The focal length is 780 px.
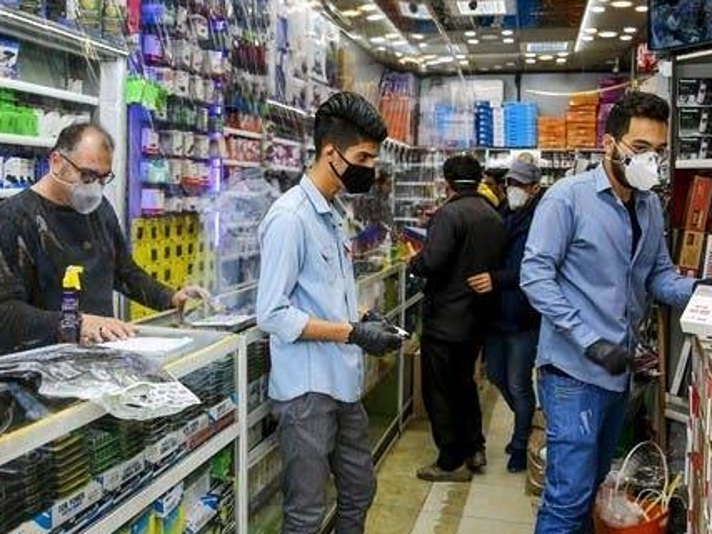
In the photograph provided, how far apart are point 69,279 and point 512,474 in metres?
3.16

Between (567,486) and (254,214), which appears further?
(254,214)

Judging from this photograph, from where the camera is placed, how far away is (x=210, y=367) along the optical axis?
2184 mm

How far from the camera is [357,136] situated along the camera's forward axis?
2.51 meters

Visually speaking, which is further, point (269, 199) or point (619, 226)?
point (269, 199)

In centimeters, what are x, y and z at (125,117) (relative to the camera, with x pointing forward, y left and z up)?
(397, 116, 75)

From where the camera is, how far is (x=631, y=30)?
7949 millimetres

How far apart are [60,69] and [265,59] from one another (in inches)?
66.0

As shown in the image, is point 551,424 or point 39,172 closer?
point 551,424

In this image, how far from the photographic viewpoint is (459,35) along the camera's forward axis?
7976mm

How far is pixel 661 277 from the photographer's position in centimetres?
279

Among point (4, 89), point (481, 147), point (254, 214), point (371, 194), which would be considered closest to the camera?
point (4, 89)

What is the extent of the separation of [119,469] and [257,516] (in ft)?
3.68

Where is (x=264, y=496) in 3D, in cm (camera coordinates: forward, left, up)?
(277, 32, -81)

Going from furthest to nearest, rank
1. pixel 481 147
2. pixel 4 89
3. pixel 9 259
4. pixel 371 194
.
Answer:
pixel 481 147, pixel 371 194, pixel 4 89, pixel 9 259

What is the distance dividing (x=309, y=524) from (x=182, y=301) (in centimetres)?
83

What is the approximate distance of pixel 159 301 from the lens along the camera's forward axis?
2.83m

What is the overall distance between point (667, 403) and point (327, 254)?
1.87 m

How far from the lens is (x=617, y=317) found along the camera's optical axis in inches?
99.0

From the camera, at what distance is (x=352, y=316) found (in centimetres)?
261

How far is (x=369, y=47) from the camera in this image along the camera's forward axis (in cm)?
833

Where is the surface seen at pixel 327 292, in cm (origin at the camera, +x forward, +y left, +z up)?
(245, 9, -8)

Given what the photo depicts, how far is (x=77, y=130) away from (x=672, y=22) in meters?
2.49
